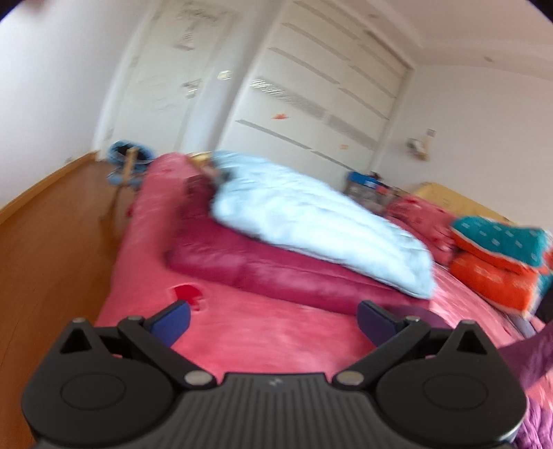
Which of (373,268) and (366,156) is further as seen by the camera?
(366,156)

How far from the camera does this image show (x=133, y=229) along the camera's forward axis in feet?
1.248

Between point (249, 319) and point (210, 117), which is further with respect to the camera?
point (210, 117)

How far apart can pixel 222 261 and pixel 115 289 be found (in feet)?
0.432

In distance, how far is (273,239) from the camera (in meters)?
0.310

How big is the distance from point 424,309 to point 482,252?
1.090 meters

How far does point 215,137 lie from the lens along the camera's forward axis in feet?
6.799

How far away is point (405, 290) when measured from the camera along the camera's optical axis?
379mm

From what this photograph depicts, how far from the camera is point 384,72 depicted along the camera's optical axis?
2.104 meters

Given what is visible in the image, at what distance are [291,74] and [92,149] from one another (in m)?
1.974

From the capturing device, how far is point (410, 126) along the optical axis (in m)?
2.152

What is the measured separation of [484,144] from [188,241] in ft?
7.533

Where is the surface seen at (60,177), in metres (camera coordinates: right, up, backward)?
(-1.576, 0.484, -1.327)

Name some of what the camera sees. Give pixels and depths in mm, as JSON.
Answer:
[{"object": "pale blue duvet", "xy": [311, 214], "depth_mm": 321}, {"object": "pink bedspread", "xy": [276, 331], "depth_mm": 274}, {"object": "maroon cushion", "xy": [262, 266], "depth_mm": 306}]

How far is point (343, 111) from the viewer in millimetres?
2161

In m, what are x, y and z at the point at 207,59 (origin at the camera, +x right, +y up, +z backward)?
(-0.651, 1.741, -1.895)

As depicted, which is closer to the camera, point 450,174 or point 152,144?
point 450,174

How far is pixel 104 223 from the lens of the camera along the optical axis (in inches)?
45.10
